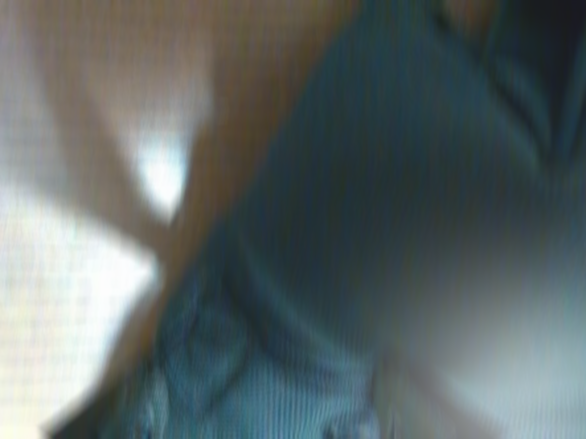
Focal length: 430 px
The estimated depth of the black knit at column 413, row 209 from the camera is 2.9 inches.
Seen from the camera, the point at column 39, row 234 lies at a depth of 4.0 inches.
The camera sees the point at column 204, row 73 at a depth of 3.7 inches.
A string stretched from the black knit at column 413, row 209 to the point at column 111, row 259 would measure 3.0 inches.
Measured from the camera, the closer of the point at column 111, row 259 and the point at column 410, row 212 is the point at column 410, row 212.
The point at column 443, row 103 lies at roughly 3.0 inches from the camera.
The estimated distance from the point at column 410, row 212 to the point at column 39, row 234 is 3.4 inches.
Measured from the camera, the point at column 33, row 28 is 3.2 inches away.
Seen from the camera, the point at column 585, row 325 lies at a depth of 2.8 inches.
